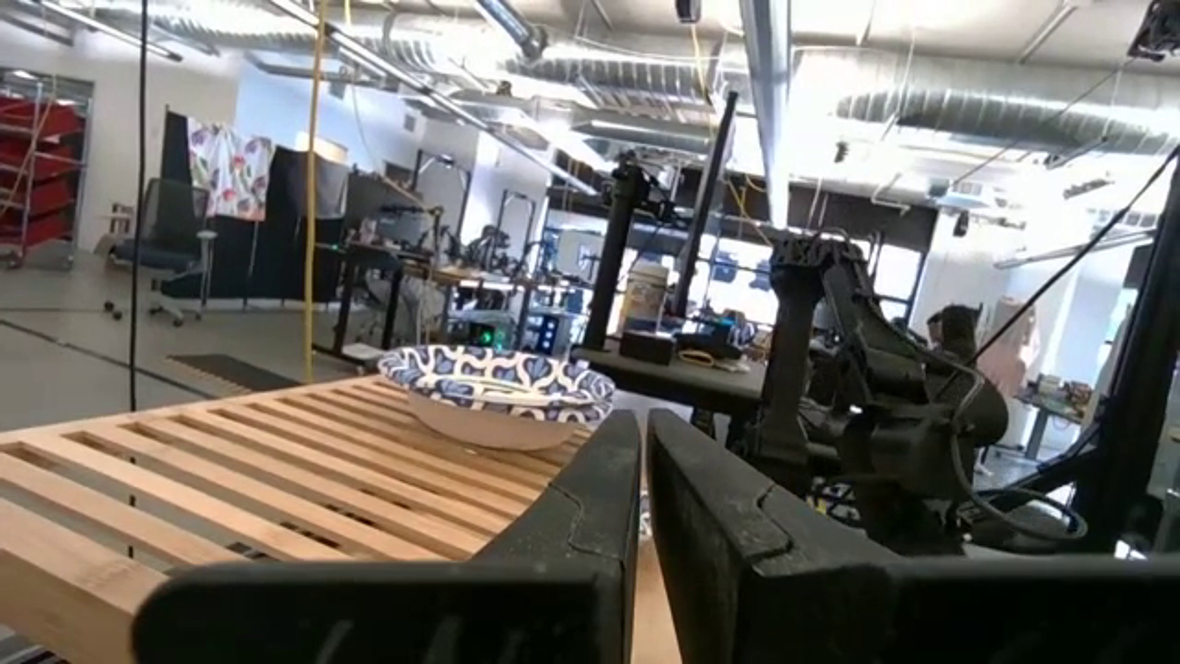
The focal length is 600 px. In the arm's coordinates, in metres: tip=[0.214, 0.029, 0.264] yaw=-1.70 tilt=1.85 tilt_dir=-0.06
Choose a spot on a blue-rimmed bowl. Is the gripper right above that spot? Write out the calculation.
Blue-rimmed bowl: pixel (506, 414)
Going straight down, the gripper lands: below the image
Offset right in the image ~ -0.060 m
Offset up in the image ~ 0.296 m
Image right, in the arm's axes = (cos(yaw), sin(yaw)) = (cos(-1.70), sin(-1.70)) = (-0.129, -0.992)
Image up, in the arm's axes = (-sin(yaw), cos(yaw)) = (0.992, -0.129)
Move = offset right * image right + offset up * image up = -0.060 * (-0.129, -0.992) + 0.296 * (0.992, -0.129) = (0.301, 0.021) m
New position = tip + move = (0.214, 0.029) + (0.301, 0.021) = (0.515, 0.050) m
Distance to move = sqrt(0.301**2 + 0.021**2) = 0.302 m
Lined up (within 0.02 m)? 0.302 >= 0.02, so no
